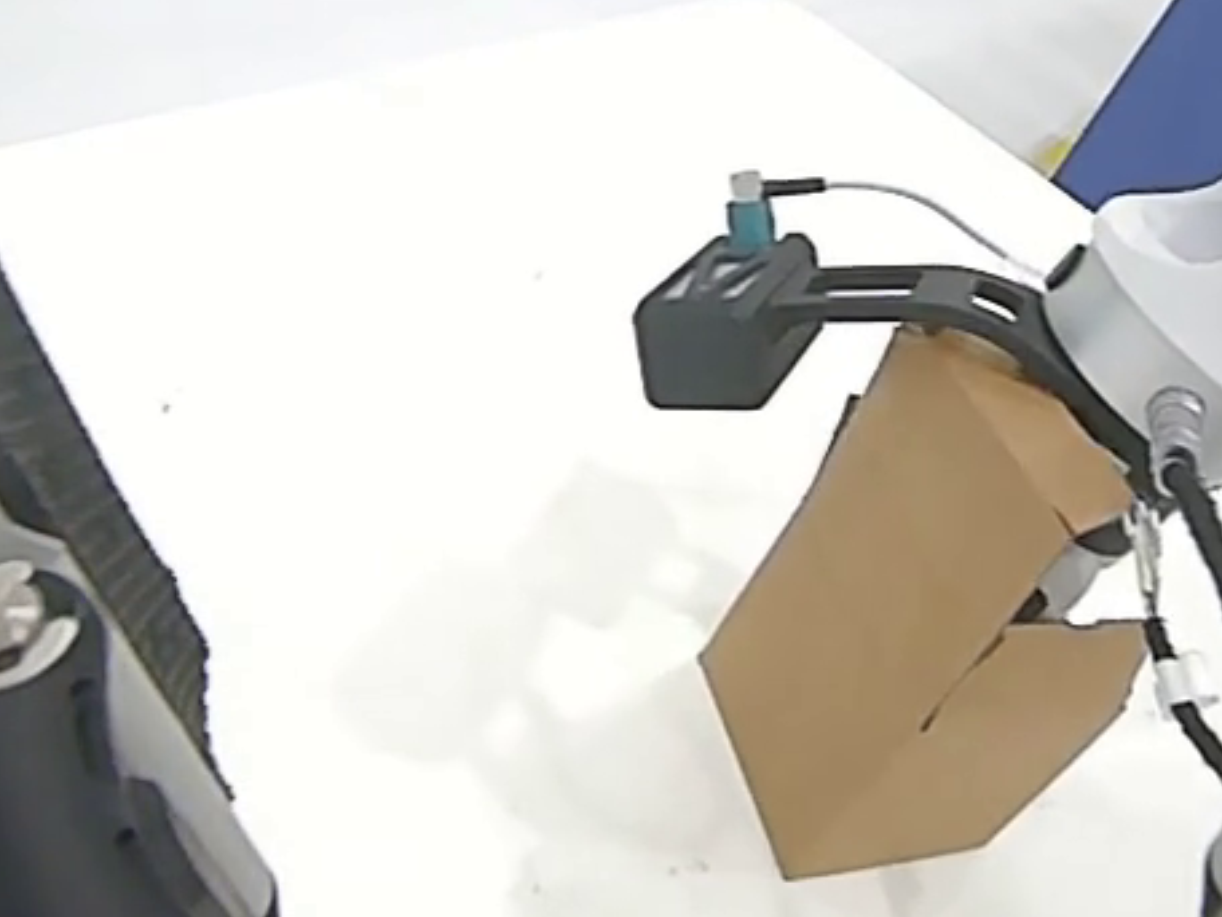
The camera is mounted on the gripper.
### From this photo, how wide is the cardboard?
approx. 107 mm

